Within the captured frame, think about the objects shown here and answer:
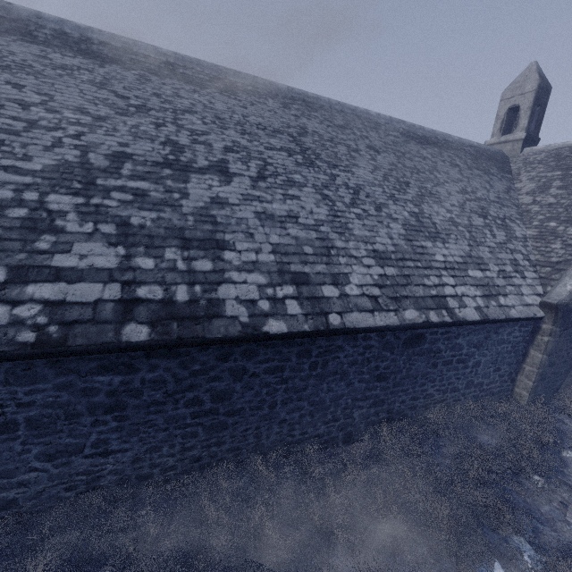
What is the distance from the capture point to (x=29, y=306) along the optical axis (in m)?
3.64

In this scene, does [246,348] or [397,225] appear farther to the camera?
[397,225]

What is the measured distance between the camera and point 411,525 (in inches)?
175

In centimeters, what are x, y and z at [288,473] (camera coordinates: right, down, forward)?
(4, 344, 525)

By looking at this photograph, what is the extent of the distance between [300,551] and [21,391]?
4314 millimetres

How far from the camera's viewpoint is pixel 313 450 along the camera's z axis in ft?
18.5

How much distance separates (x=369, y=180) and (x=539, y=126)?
12679 mm

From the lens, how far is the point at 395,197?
8.32 meters

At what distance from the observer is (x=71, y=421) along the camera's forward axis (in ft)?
13.0

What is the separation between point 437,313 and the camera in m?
6.24

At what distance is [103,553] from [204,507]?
4.30 feet

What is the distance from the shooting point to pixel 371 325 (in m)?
5.38

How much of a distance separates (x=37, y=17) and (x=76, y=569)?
37.8 feet

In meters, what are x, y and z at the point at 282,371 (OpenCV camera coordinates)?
(-0.06, 1.53, 5.11)

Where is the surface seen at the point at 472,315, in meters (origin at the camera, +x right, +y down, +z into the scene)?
(4.30, 0.69, 6.59)

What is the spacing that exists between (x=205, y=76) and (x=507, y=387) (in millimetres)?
12908

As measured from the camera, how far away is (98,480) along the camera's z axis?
433cm

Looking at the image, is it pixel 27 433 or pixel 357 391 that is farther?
pixel 357 391

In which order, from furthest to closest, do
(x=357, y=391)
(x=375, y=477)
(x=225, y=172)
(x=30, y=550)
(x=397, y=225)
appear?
(x=397, y=225) > (x=225, y=172) > (x=357, y=391) > (x=375, y=477) > (x=30, y=550)

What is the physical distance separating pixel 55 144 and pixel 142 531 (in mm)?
6536

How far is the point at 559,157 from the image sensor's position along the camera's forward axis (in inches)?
479

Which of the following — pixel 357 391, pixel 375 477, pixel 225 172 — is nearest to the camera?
pixel 375 477

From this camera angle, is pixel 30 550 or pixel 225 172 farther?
pixel 225 172
